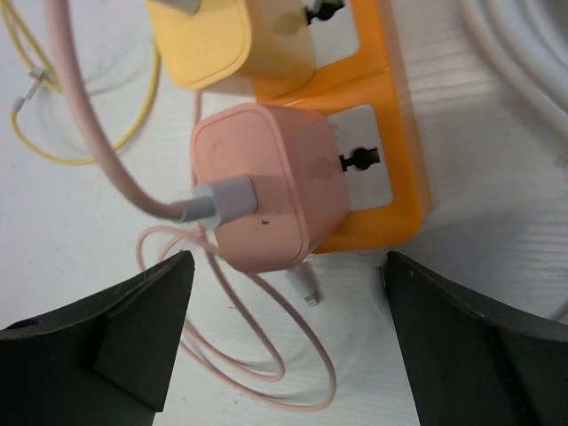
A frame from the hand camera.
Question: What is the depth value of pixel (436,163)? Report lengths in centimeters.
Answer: Approximately 13.5 centimeters.

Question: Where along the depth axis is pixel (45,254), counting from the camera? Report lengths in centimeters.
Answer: Around 27.1 centimeters.

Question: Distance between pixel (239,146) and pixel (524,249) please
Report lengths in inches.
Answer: 4.3 inches or so.

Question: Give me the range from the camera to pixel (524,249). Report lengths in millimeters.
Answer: 128 millimeters from the camera.

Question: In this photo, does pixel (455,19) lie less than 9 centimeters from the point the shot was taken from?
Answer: No

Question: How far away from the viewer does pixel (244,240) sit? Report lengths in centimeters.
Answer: Looks like 10.8 centimeters.

